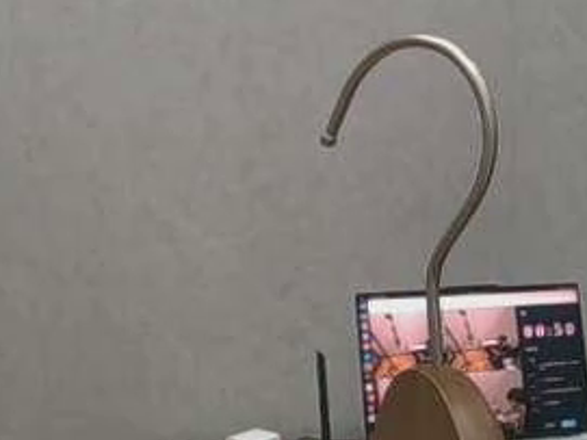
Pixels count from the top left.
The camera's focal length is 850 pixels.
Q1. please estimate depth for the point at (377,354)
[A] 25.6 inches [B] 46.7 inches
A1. B

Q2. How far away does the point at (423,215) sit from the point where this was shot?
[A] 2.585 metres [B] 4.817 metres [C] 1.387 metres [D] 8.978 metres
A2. C

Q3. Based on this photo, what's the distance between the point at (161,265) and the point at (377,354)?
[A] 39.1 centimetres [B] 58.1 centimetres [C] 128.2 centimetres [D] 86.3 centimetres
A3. A

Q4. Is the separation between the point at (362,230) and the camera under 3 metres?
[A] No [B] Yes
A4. B

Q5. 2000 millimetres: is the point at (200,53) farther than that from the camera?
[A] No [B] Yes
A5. A

